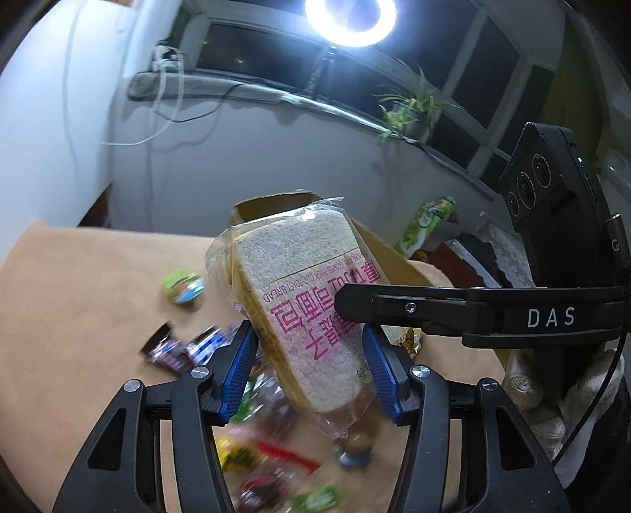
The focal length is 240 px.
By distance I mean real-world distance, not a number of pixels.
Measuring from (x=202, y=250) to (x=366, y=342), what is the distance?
0.838 ft

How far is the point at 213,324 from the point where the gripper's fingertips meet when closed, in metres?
0.14

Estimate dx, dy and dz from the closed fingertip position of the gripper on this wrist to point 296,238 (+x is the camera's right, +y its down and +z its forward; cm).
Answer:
(-0.8, -4.8, 0.1)

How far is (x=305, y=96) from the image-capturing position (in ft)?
2.03

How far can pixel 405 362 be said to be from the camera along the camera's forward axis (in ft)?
0.27

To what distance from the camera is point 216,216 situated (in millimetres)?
718

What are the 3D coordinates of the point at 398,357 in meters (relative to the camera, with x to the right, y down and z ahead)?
(0.034, 0.037, 0.085)

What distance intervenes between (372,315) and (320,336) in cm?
2.6

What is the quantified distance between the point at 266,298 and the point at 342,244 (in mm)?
58

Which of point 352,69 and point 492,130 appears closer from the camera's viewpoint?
point 352,69

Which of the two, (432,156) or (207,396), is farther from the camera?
(432,156)

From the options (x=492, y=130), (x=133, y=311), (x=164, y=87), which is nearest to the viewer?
(x=133, y=311)

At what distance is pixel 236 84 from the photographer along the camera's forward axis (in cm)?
46.5

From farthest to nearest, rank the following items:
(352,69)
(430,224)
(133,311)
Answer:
(352,69), (430,224), (133,311)

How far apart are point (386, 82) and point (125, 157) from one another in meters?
1.42

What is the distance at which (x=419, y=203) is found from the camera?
0.88 meters

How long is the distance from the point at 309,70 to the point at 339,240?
139.9 cm

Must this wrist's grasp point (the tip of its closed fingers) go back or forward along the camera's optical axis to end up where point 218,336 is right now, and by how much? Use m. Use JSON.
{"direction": "forward", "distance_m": 0.062}

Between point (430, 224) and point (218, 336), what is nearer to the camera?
point (218, 336)

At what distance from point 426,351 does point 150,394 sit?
333 mm

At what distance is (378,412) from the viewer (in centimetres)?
21.2

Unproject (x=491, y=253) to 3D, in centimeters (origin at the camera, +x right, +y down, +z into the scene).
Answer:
(88.5, -4.2, 95.5)

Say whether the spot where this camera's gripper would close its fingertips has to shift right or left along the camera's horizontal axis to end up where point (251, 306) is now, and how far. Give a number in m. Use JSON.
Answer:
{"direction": "left", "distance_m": 0.028}

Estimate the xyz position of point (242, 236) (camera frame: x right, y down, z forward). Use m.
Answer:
(-0.035, -0.013, 0.119)

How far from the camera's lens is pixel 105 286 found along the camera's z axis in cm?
19.6

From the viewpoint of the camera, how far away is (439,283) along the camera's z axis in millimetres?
441

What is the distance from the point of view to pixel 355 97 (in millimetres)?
1191
